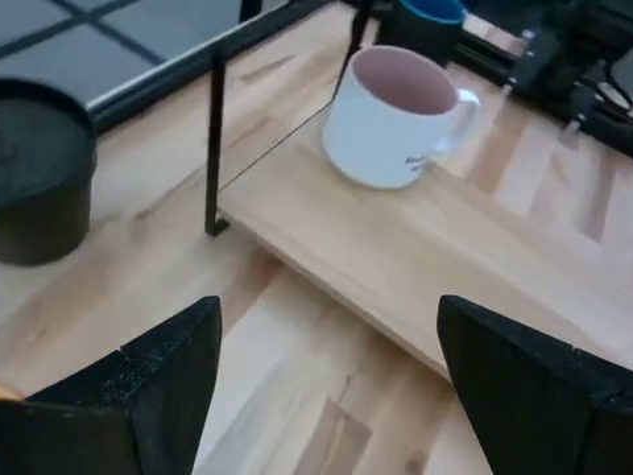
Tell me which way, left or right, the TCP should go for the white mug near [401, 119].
Right.
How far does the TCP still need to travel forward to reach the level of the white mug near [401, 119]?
24.0 cm.
